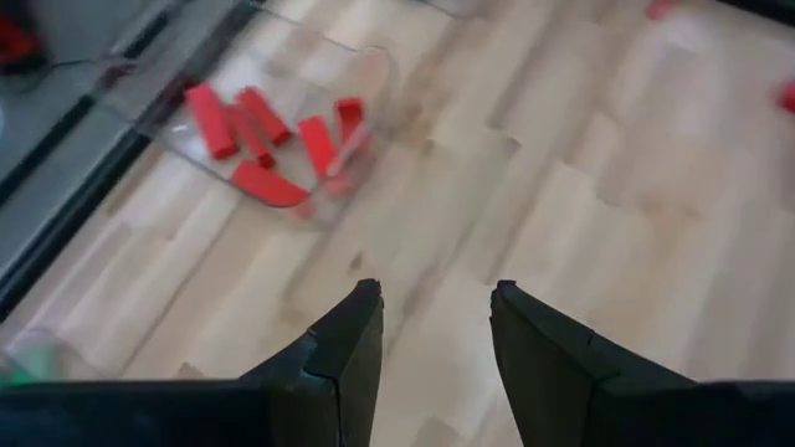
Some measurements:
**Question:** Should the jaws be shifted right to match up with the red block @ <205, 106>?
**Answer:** no

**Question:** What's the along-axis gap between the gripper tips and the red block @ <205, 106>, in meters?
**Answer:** Something like 0.362 meters.

